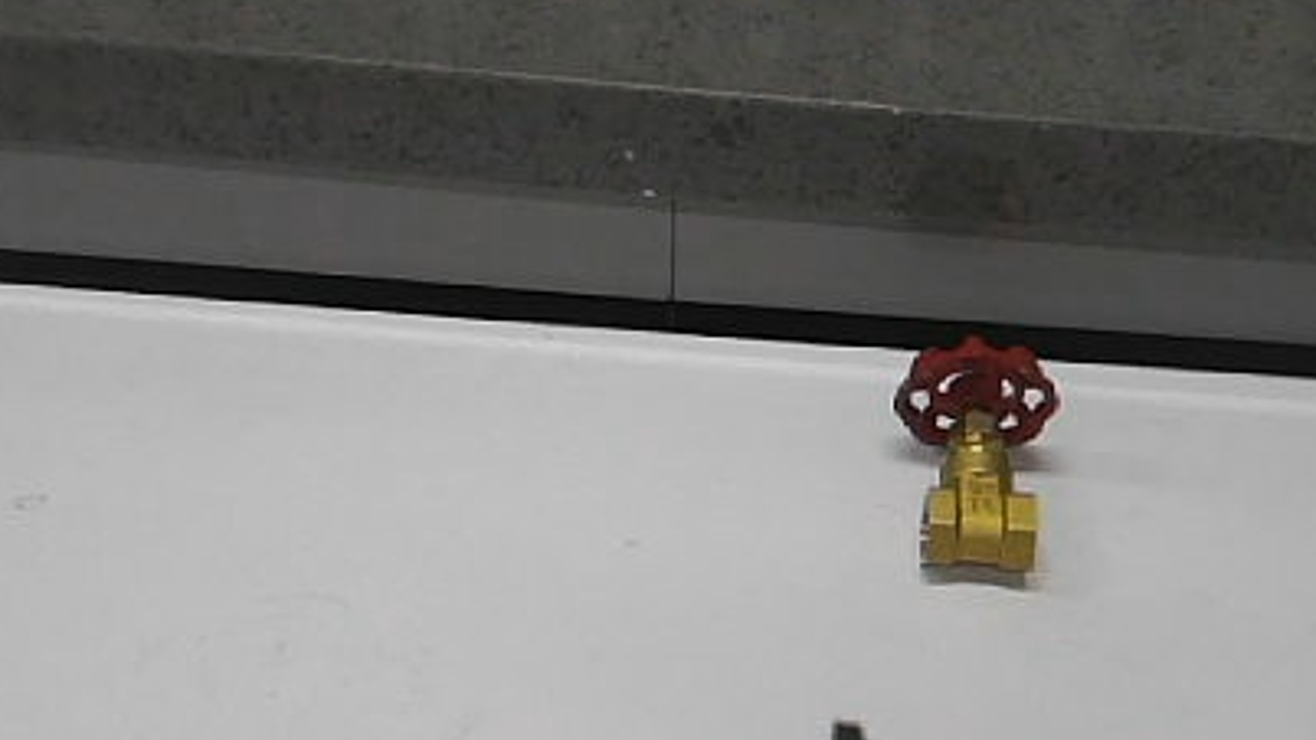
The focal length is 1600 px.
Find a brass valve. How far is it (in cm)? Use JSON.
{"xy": [970, 401], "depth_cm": 52.0}
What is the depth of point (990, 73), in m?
0.547
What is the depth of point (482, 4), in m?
0.563
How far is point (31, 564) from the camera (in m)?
0.473
